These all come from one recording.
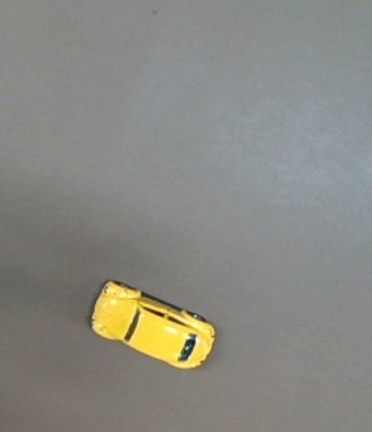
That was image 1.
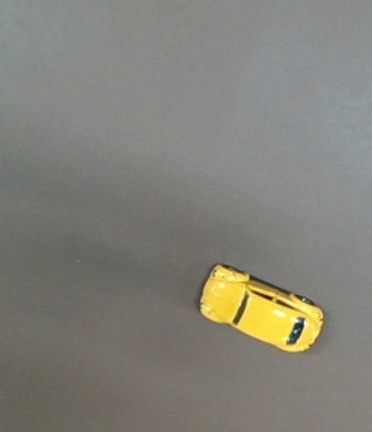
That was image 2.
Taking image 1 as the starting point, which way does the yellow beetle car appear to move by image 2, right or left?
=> Right.
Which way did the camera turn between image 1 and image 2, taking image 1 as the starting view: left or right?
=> Left.
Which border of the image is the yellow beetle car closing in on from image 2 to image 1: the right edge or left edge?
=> Left edge.
